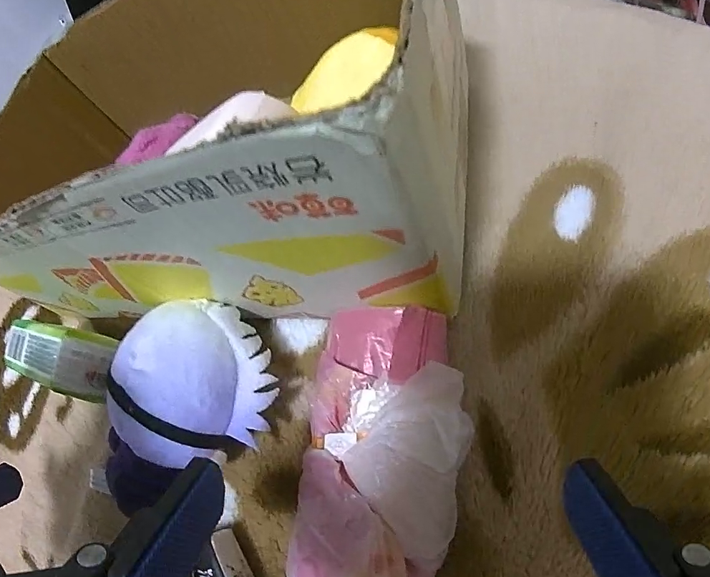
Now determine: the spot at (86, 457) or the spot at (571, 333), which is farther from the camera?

the spot at (86, 457)

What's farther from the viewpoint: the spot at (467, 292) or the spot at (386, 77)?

the spot at (467, 292)

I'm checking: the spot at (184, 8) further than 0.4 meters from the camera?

nope

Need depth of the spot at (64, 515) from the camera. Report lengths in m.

0.191 meters

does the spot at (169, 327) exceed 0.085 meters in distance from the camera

yep

